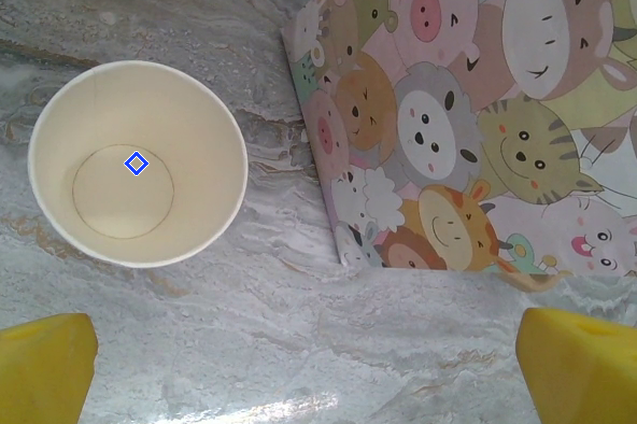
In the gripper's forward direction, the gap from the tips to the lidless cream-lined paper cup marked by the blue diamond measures 0.182 m.
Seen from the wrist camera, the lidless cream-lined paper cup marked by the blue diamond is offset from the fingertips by 0.108 m left.
